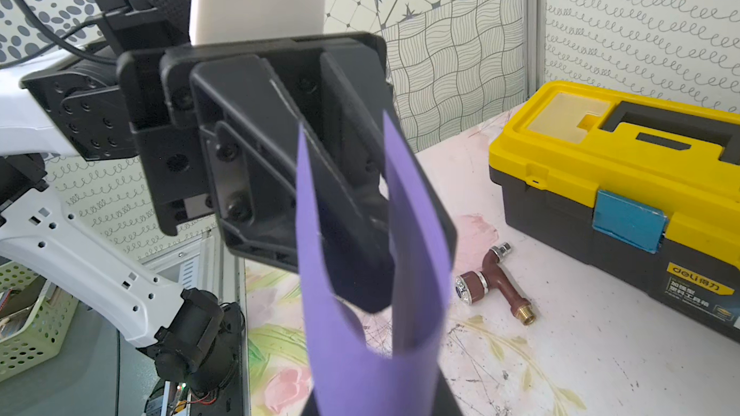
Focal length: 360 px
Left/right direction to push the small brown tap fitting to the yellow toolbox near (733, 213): right.
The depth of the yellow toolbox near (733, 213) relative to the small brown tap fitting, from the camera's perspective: closer.
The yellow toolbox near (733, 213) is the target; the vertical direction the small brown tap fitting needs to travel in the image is up.
